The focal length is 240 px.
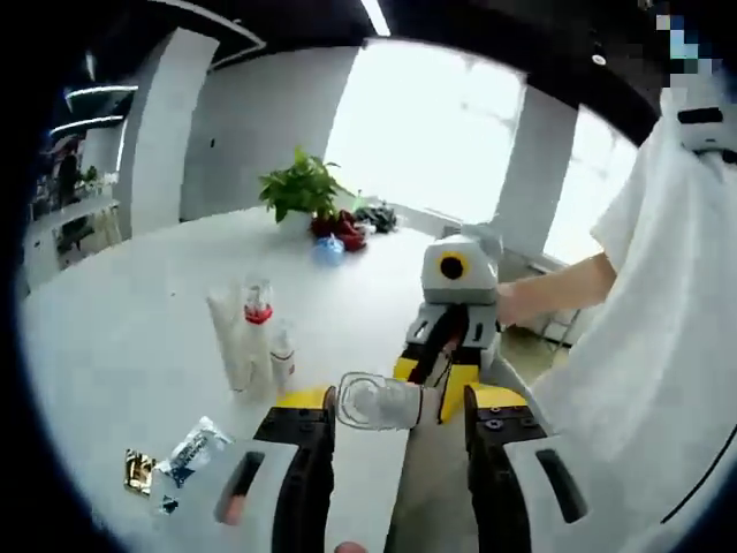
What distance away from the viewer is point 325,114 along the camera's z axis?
1.96 meters

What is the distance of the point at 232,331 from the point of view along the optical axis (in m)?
0.23

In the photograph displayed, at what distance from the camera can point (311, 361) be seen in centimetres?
40.8

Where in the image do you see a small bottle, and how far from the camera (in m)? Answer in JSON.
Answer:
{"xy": [282, 351], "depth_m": 0.287}

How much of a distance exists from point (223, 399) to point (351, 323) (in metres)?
0.34

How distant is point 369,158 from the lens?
2134 millimetres

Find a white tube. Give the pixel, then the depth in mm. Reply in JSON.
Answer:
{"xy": [230, 334], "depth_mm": 231}

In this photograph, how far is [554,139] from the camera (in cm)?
164.7

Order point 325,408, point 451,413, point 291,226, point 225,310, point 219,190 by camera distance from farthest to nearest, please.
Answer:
point 219,190 > point 291,226 > point 225,310 > point 451,413 > point 325,408

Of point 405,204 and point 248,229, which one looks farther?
point 405,204

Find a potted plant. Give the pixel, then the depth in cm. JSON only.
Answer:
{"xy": [302, 184], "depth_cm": 87.1}

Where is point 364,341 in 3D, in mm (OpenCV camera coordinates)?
(-59, 123, 504)

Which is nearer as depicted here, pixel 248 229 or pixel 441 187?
pixel 248 229

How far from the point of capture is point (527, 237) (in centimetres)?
206.4

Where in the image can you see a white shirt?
(656, 334)

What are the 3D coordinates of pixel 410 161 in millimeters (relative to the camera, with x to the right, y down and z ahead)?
(168, -1143, 2094)

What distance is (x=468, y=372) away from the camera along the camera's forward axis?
0.585 feet

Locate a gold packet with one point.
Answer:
(138,470)

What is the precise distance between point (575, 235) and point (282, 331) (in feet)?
8.75

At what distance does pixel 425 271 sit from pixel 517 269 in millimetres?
2113

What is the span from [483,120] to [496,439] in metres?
2.48

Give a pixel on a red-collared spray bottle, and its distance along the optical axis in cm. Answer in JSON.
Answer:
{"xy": [259, 317], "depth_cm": 28.2}

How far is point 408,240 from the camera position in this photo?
1.48 m
